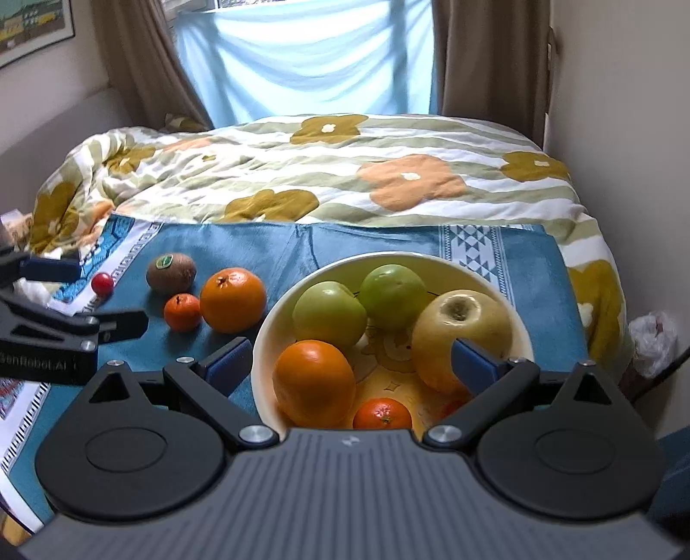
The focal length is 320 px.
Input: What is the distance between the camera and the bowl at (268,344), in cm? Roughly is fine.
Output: 23 centimetres
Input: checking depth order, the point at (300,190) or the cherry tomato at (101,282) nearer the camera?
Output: The cherry tomato at (101,282)
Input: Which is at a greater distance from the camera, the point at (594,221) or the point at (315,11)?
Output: The point at (315,11)
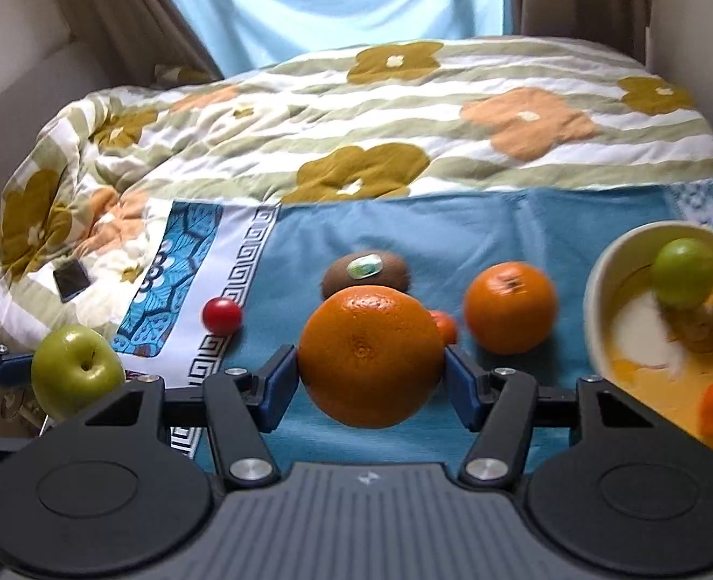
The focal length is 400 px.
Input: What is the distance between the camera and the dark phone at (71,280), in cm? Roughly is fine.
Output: 74 centimetres
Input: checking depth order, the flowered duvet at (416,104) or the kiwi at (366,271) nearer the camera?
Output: The kiwi
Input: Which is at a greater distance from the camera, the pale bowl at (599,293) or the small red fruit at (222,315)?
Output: The small red fruit
